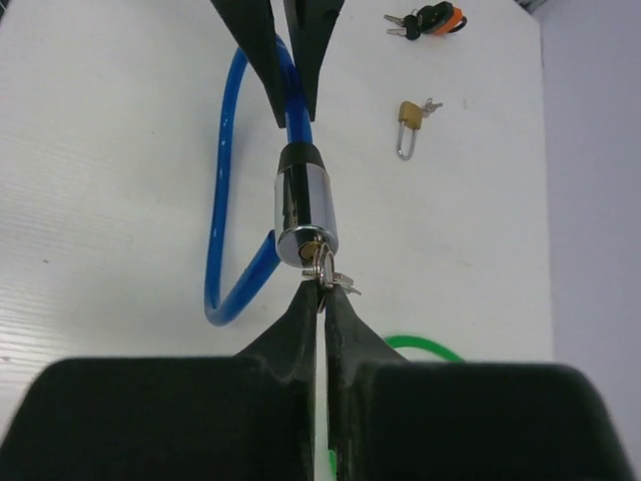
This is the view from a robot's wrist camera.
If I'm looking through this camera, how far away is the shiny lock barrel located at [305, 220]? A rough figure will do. Approximately 15 cm
